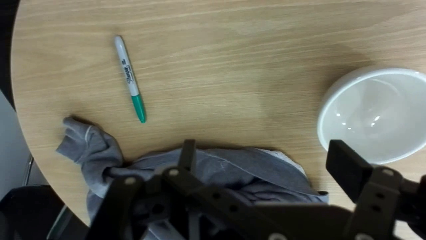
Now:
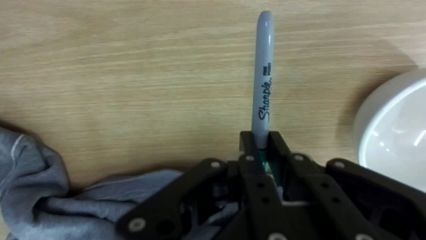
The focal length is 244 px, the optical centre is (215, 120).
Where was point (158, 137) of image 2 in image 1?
[178, 124]
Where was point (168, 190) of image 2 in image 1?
on the gripper
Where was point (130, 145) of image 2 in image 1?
[160, 130]
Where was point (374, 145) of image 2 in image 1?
[347, 125]
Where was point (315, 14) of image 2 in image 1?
[281, 29]
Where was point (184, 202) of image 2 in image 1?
on the gripper
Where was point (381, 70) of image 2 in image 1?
[342, 66]
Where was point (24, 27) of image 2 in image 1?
[85, 56]
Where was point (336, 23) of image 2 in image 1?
[299, 34]
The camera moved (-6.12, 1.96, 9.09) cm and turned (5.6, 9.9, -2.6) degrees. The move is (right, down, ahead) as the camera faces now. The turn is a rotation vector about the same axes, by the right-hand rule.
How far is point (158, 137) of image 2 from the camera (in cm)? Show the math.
Same point in image 1: (178, 124)
Lens distortion: small
With the camera's turn undone = (178, 124) rotated by (-5.6, -9.9, 2.6) degrees = (132, 146)
Disparity in x = 132 − 158 = -26 px
Pixels from centre = 132 − 215 = -83 px
Depth = (focal length × move right − pixels from centre × move ahead) / disparity = (244 × (-6.12) − (-83) × 9.09) / (-26) = (-1493.28 − (-754.47)) / (-26) = -738.81 / (-26) = 28.4 cm
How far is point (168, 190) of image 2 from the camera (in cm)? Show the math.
Same point in image 1: it moves with the camera, so can't triangulate
Estimated depth ≈ 10.0 cm
